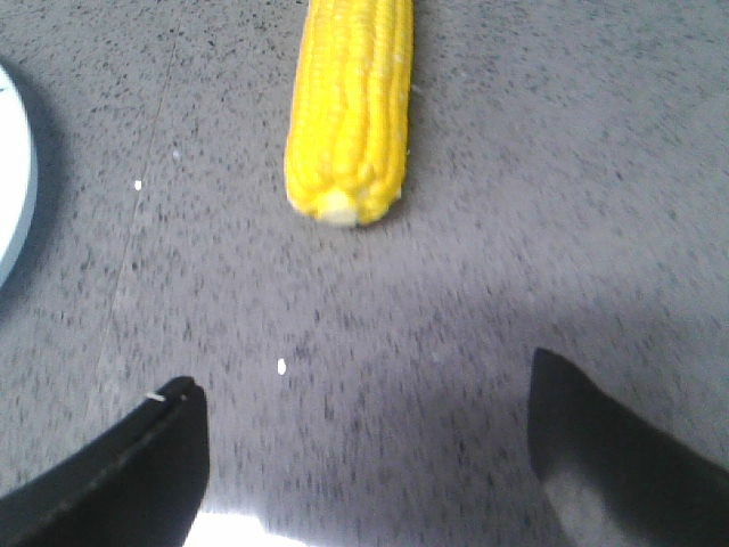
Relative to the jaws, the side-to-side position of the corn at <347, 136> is 0.9 cm to the left.
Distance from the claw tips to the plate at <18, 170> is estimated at 21.3 cm.
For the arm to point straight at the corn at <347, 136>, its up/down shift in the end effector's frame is 4.1 cm up.
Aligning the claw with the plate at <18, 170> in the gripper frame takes 15.3 cm to the left and 2.1 cm up.
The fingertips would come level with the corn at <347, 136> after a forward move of 11.4 cm.
